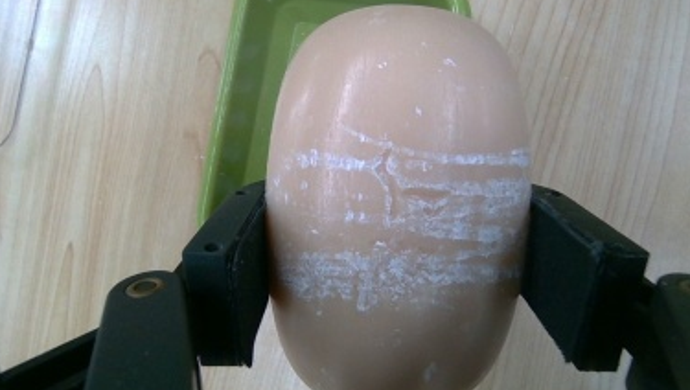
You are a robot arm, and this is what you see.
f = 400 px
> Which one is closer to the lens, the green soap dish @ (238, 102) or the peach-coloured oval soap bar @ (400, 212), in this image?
peach-coloured oval soap bar
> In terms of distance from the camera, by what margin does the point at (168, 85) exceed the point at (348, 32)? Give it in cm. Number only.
13.0
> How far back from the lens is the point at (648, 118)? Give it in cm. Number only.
16.3
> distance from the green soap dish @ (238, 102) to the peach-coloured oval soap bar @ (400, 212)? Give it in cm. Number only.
11.7
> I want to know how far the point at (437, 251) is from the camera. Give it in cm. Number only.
7.1
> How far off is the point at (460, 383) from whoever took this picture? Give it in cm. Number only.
7.8
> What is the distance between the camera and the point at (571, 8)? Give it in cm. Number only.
16.8
